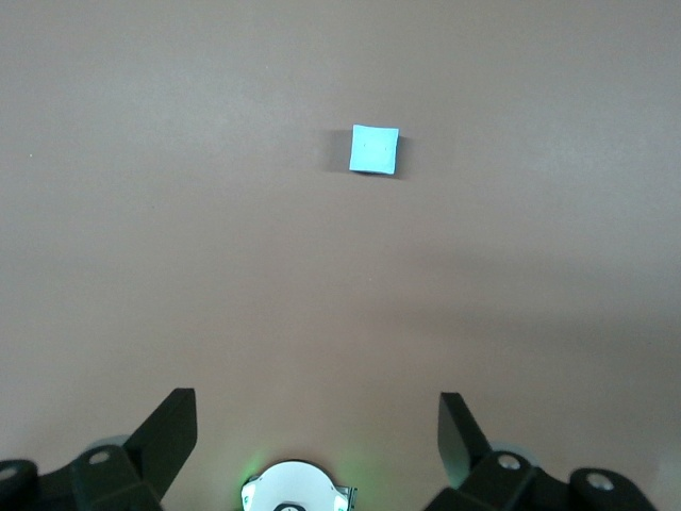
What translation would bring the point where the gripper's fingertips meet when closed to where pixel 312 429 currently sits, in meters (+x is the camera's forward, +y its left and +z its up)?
(0.540, 0.044, -0.228)

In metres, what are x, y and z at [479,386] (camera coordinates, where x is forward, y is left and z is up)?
(0.679, -0.224, -0.210)

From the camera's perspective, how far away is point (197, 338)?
2.215ft

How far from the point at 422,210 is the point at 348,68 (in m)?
0.231

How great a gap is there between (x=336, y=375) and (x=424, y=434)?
7.24 inches

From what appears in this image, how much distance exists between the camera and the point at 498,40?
57.3 cm

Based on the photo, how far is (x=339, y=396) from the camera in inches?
27.16

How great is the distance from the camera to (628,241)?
624 millimetres

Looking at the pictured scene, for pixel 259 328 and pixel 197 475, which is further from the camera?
pixel 197 475

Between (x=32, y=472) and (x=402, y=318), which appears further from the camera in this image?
(x=402, y=318)

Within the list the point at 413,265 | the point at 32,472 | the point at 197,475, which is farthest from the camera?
the point at 197,475

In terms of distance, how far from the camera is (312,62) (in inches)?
23.06

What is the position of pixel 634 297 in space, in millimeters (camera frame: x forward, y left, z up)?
(641, -457, -59)

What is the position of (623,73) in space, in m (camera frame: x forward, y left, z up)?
(0.577, -0.394, 0.263)

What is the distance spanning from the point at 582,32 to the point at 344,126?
1.162 ft

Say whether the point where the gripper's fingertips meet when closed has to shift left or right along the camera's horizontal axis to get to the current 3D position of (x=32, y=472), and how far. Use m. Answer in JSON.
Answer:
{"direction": "left", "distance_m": 0.065}

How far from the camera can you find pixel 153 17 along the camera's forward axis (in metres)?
0.579

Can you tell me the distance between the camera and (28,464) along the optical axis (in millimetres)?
102

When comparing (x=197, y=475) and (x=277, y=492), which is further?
(x=197, y=475)

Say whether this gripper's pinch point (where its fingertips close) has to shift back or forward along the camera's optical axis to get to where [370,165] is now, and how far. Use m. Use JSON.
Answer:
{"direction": "forward", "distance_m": 0.392}

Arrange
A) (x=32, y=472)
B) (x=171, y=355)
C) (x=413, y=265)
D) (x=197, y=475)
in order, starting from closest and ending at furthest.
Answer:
(x=32, y=472)
(x=413, y=265)
(x=171, y=355)
(x=197, y=475)

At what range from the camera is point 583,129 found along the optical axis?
1.948 feet

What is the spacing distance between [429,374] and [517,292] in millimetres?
193

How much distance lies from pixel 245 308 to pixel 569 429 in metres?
0.579

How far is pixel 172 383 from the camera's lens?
69.3 cm

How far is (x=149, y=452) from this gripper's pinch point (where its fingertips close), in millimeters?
66

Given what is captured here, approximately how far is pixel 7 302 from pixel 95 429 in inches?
10.16
